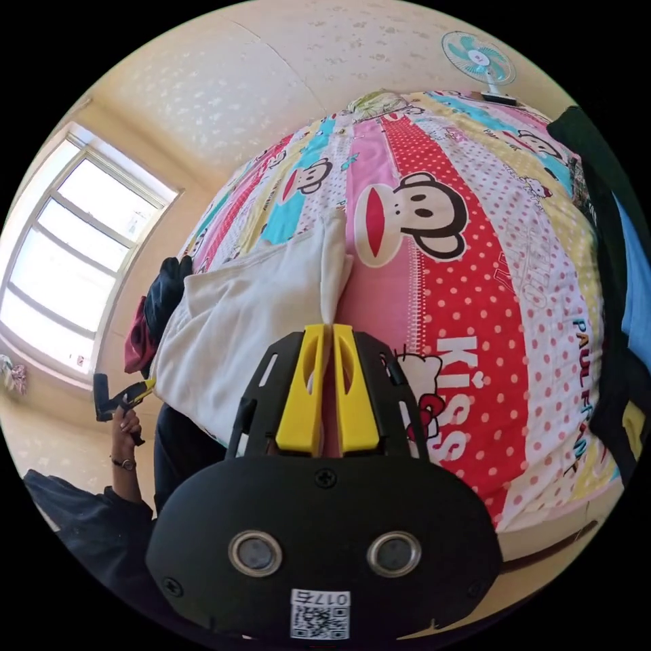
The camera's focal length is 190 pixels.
Find a bed. Give the pixel, then the depth in cm. Write "unknown" for anything that's not in the picture.
(488,285), 15.3 cm
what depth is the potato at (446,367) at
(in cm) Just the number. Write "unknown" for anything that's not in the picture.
unknown
